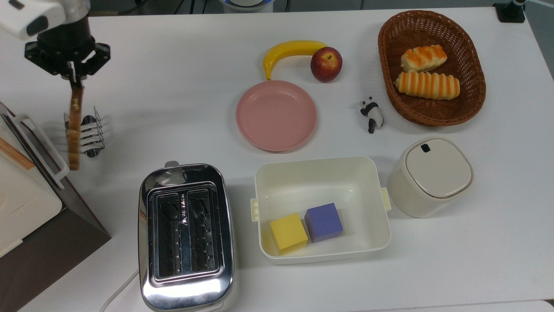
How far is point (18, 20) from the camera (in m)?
0.490
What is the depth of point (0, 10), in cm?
49.0
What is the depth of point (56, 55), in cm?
61.2
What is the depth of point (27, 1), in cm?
49.7
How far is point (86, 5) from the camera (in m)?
0.549
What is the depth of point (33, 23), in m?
0.499
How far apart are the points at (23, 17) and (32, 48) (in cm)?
13.1
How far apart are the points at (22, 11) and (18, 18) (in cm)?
1.1
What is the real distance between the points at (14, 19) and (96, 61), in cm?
16.6
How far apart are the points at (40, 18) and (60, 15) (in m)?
0.026
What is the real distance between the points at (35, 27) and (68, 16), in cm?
4.6
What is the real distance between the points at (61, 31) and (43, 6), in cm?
5.8
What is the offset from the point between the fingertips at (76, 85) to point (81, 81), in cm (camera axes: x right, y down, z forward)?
1.6, -0.5, -1.5
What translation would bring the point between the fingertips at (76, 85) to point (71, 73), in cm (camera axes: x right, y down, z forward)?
0.5, -1.7, -2.8
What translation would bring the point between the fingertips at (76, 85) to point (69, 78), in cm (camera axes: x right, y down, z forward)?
0.4, -0.6, -3.3
